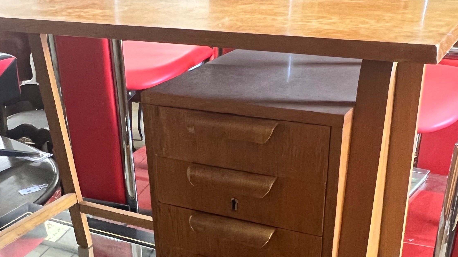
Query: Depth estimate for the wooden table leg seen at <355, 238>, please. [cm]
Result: Around 148.0 cm.
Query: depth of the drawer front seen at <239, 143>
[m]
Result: 1.491 m from the camera.
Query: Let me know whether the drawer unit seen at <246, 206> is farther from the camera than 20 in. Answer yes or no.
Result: Yes
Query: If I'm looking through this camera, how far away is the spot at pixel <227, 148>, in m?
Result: Roughly 1.508 m from the viewpoint.
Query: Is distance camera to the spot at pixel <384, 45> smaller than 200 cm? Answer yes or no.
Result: Yes
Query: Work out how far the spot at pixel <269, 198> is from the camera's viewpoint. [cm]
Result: Looks like 151.2 cm.
